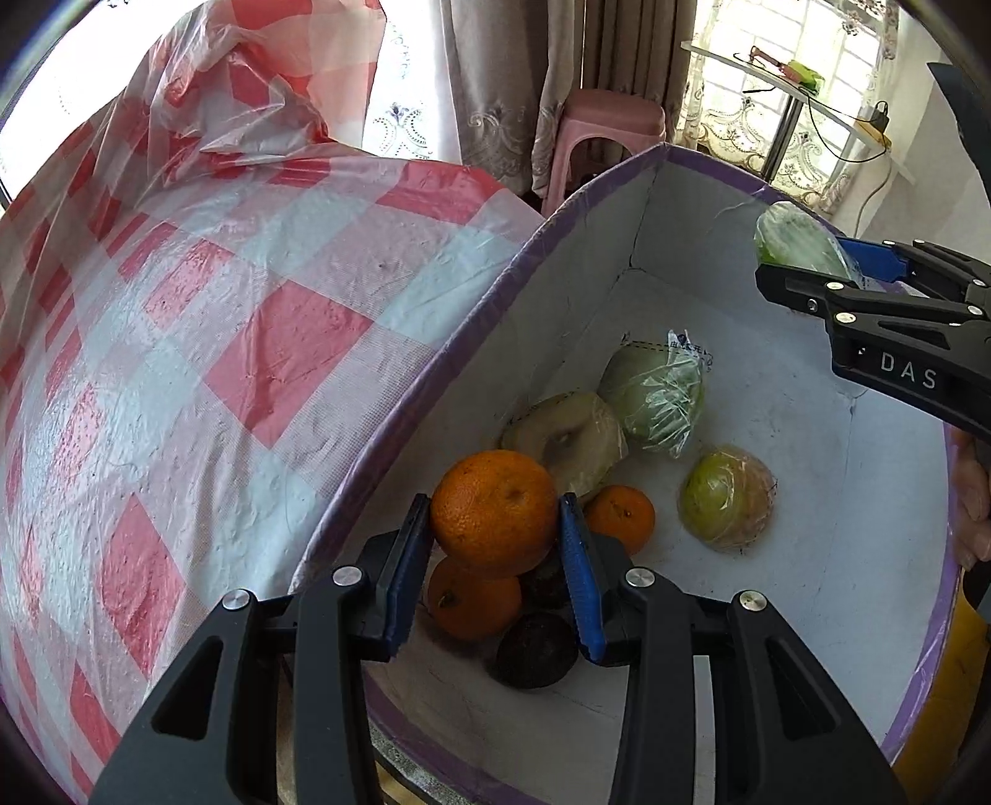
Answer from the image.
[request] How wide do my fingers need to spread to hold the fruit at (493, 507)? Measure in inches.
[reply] 1.5 inches
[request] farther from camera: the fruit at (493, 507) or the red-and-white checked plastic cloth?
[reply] The red-and-white checked plastic cloth is further away.
